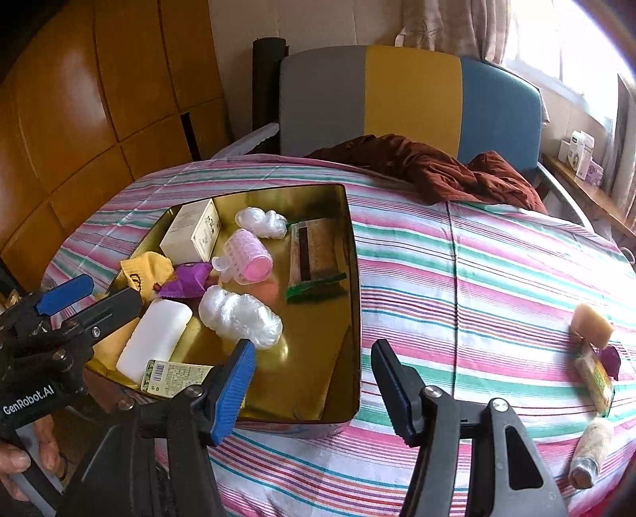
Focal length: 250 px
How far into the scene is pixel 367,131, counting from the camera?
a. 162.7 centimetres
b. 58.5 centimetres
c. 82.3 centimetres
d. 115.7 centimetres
c
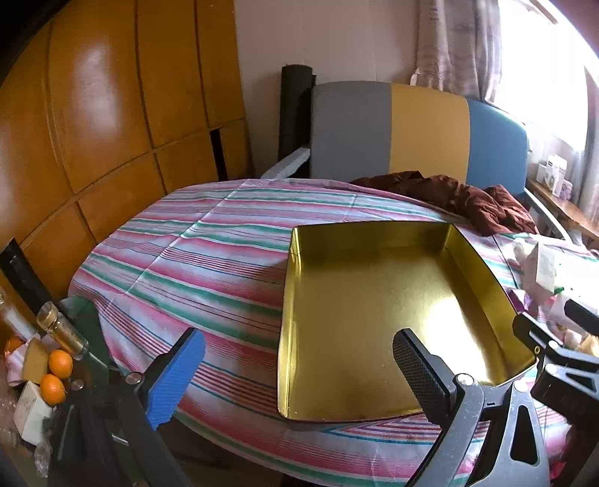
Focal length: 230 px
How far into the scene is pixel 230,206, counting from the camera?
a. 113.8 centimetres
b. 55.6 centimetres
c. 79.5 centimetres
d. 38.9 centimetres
b
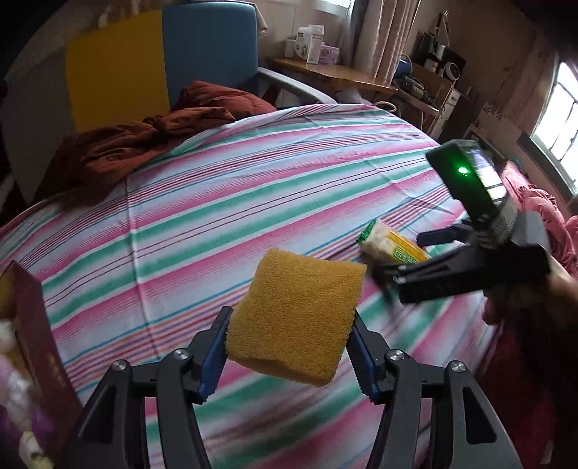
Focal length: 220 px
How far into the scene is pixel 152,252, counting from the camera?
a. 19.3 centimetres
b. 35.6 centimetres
a
